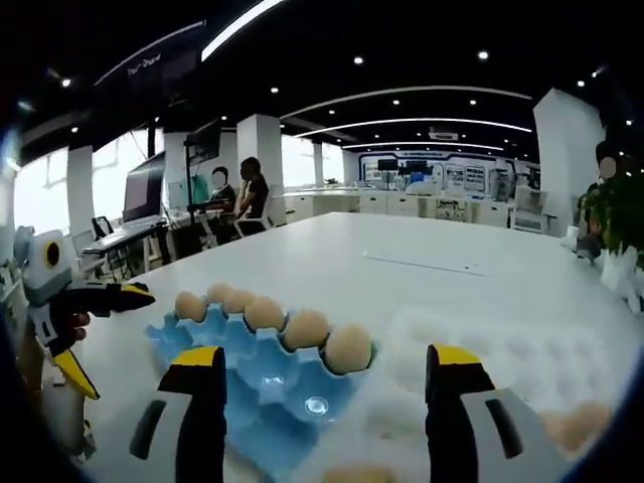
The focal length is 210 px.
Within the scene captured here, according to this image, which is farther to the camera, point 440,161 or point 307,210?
point 440,161

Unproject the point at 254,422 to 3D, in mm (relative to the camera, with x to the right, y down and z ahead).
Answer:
(-49, 118, 104)

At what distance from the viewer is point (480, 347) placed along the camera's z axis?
0.475 feet

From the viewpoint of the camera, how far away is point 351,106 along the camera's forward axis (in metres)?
4.11

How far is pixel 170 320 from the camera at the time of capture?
0.21 meters

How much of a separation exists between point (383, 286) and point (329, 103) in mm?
4581

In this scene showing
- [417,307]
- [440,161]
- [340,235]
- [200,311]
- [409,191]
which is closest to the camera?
[200,311]

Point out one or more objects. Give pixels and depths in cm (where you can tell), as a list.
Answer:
- pale bumpy tray (483, 352): 13.7 cm
- blurred loose egg (574, 425)

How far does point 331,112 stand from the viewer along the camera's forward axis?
4.38m

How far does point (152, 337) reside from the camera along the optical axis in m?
0.17

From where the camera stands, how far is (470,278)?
13.46 inches

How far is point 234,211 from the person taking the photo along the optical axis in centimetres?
233.3

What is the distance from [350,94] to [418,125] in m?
2.81

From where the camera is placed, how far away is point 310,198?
3.26 metres

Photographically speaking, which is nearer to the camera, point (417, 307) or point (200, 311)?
point (200, 311)

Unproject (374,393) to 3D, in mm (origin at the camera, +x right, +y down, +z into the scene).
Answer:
(35, 102, 122)

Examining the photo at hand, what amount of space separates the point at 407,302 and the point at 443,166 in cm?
703.9

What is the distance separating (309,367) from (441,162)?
724.0cm
